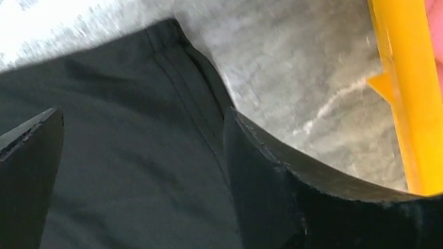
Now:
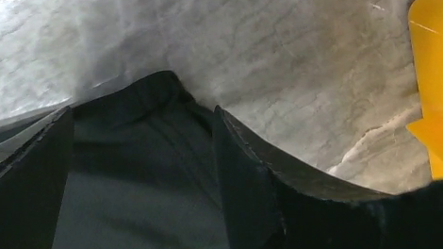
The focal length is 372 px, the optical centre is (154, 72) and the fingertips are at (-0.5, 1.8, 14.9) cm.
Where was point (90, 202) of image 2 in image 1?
[104, 131]
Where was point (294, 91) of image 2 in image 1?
[274, 47]
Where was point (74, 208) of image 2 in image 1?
[91, 136]
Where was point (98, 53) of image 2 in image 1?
[122, 4]
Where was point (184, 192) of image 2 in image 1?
[181, 130]
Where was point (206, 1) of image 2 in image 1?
out of view
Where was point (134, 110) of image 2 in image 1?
[144, 49]
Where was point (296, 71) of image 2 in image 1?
[276, 29]
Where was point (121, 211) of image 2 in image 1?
[128, 143]
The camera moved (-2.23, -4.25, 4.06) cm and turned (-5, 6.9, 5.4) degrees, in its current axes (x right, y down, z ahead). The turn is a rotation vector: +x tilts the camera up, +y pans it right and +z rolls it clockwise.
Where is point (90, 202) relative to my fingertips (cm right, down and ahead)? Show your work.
Match in image 1: (104, 131)
Lens distortion: small
Corrected for the turn = (104, 131) rotated by (5, -6.9, -5.4) degrees = (63, 106)
Shift in y = 106 − 202 = -96 px
Pixels from centre = 106 − 72 = 34 px
Depth = (focal length × move down − pixels from centre × move ahead) ÷ shift = (372 × (-4.25) − 34 × 4.06) ÷ (-96) = (-1581 − 138.04) ÷ (-96) = -1719.04 ÷ (-96) = 17.9 cm
Right of the camera = (x − centre x) × depth ÷ focal length = (90 − 154) × 17.9 ÷ 372 = -3.1 cm
Down from the camera = (y − centre y) × depth ÷ focal length = (202 − 72) × 17.9 ÷ 372 = 6.3 cm
Offset = (right, down, depth) − fingertips = (-3.1, 6.3, 17.9) − (-0.5, 1.8, 14.9) = (-2.6, 4.5, 3.0) cm
Would the fingertips close on that exact spot? no
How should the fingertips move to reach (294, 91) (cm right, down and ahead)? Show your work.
Match in image 1: (274, 47)
Lens distortion: small
Corrected for the turn = (274, 47) rotated by (5, -6.9, -5.4) degrees = (223, 6)
Shift in y = 6 − 91 = -85 px
Pixels from centre = 6 − 72 = -66 px
Depth = (focal length × move down − pixels from centre × move ahead) ÷ shift = (372 × (-4.25) − (-66) × 4.06) ÷ (-85) = (-1581 − (-267.96)) ÷ (-85) = -1313.04 ÷ (-85) = 15.4 cm
Right of the camera = (x − centre x) × depth ÷ focal length = (294 − 154) × 15.4 ÷ 372 = 5.8 cm
Down from the camera = (y − centre y) × depth ÷ focal length = (91 − 72) × 15.4 ÷ 372 = 0.8 cm
Offset = (right, down, depth) − fingertips = (5.8, 0.8, 15.4) − (-0.5, 1.8, 14.9) = (6.3, -1.0, 0.5) cm
Would the fingertips close on that exact spot? no
